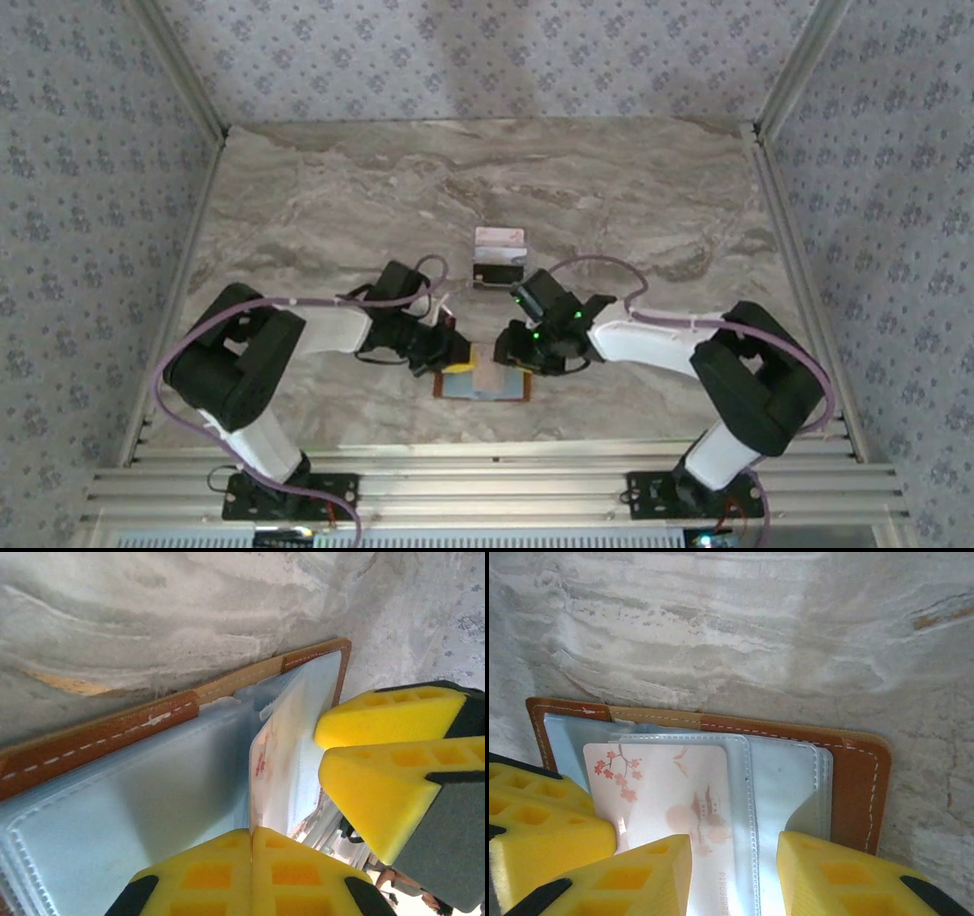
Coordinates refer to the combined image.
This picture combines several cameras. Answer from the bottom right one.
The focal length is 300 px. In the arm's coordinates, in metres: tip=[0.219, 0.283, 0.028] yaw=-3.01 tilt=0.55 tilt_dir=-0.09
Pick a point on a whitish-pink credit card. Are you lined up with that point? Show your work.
Whitish-pink credit card: at (672, 794)
Spot straight below the gripper: (746, 833)
Error right in the image: about -0.027 m
Error up in the image: about 0.011 m
Image right, in the arm's axes = (cos(yaw), sin(yaw)) = (cos(-3.01), sin(-3.01)) = (-0.991, -0.131)
Image up, in the arm's axes = (-sin(yaw), cos(yaw)) = (0.131, -0.991)
Move = error right * image right + error up * image up = -0.027 * (-0.991, -0.131) + 0.011 * (0.131, -0.991) = (0.028, -0.007) m
Goal = tip + move = (0.219, 0.283) + (0.028, -0.007) = (0.247, 0.276) m
Distance to move = sqrt(0.028^2 + (-0.007)^2) = 0.029 m
Lined up (within 0.02 m)? 0.029 >= 0.02, so no
